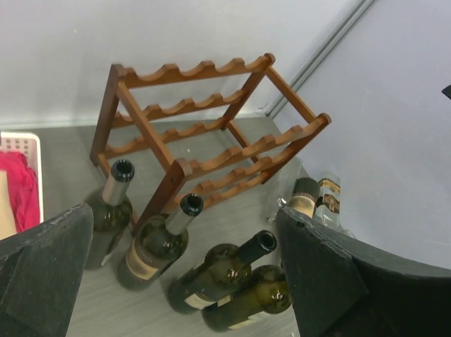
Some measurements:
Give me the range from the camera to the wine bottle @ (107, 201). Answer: ~406 millimeters.
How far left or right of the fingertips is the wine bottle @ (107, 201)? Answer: Left by 104 millimeters.
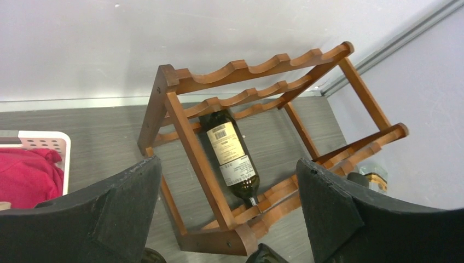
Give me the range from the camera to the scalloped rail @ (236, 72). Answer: ~343 millimeters.
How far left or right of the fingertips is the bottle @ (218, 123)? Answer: Left by 27 millimeters.
